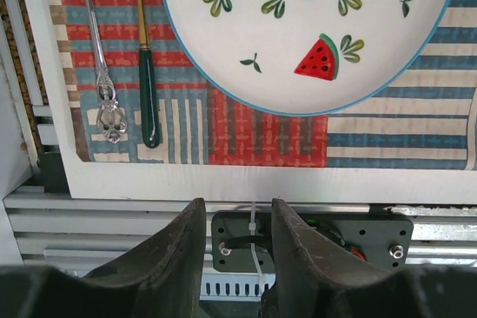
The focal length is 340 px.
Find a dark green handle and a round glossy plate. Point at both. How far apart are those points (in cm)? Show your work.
Dark green handle: at (148, 89), depth ~ 28.1 cm
Round glossy plate: at (301, 35), depth ~ 26.2 cm
Gap across the image ~ 13.0 cm
Depth gap = 28.1 - 26.2 = 1.9 cm
Total distance = sqrt(gap across the image**2 + depth gap**2) = sqrt(13.0**2 + 1.9**2) = 13.1 cm
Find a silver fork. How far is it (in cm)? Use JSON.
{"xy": [111, 123], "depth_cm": 29.8}
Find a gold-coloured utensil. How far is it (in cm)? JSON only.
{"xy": [149, 122], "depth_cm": 29.1}
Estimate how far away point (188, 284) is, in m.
0.097
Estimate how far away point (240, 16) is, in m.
0.258
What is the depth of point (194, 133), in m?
0.303
